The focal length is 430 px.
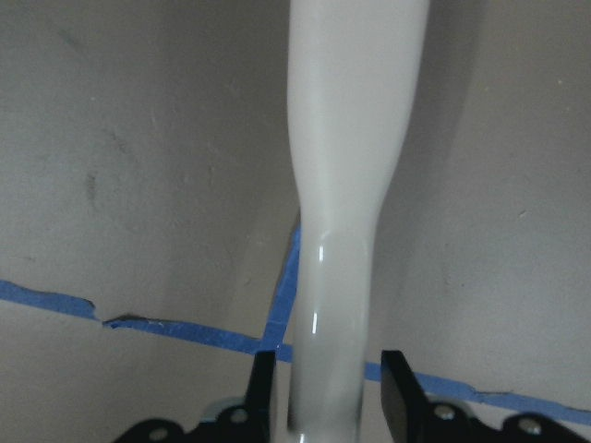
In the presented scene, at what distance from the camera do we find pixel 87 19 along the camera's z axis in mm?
161

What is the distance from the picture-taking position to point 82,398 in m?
0.213

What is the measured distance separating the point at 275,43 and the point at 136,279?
0.118 m

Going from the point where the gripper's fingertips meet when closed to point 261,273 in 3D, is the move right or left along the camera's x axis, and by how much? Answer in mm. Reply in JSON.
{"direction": "left", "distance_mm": 28}

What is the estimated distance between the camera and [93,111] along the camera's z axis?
6.76 inches

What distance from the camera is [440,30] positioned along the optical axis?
0.544ft

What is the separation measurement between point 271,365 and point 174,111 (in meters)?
0.106

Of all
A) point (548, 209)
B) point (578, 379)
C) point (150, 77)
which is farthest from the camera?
point (578, 379)

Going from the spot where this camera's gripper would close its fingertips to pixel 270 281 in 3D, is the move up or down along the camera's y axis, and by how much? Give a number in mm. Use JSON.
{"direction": "up", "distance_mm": 31}

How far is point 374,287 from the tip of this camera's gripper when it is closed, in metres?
0.053

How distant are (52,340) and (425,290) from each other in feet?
0.582

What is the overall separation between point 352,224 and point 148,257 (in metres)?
0.108

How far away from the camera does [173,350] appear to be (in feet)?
0.676

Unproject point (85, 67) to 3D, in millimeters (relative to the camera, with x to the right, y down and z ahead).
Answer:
(-82, -61, 167)

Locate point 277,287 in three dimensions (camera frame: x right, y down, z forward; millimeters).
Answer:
(-9, 30, 198)

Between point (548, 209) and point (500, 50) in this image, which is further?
point (548, 209)

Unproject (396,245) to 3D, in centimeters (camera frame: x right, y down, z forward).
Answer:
(4.5, 1.0, 19.3)

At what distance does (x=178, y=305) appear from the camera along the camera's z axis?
19.9 centimetres

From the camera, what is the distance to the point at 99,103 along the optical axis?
171 millimetres

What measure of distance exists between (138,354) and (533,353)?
194mm

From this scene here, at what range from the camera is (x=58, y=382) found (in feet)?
0.687

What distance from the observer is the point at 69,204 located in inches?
7.20

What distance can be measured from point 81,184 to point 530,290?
0.682ft

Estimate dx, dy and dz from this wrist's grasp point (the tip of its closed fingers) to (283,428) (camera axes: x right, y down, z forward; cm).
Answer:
(-1.9, 5.0, 6.3)

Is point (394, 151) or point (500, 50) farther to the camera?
point (500, 50)

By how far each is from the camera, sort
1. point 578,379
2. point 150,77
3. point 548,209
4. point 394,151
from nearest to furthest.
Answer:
point 394,151, point 150,77, point 548,209, point 578,379
